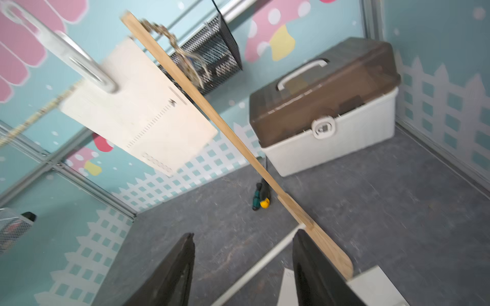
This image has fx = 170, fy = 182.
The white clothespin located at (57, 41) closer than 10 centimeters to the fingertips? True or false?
False.
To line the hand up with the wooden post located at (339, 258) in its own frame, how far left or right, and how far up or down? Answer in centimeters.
Right 18.5 centimeters / down 23.2 centimeters.
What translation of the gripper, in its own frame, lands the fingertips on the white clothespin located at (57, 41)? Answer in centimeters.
Left 15.5 centimeters / up 9.8 centimeters / forward 10.0 centimeters.
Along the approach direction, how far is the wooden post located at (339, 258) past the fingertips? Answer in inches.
~5.6 inches.
